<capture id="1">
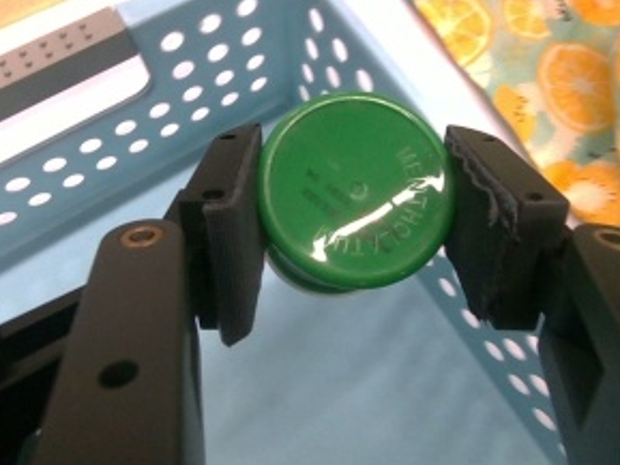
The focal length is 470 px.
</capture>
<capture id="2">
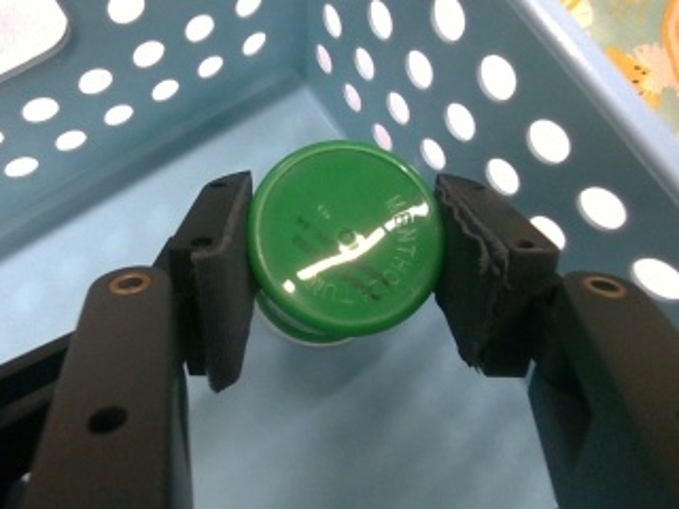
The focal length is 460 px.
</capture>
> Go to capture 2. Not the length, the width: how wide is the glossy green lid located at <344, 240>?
roughly 0.040 metres
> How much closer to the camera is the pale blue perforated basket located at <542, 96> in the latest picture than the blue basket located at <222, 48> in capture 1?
0.099 metres
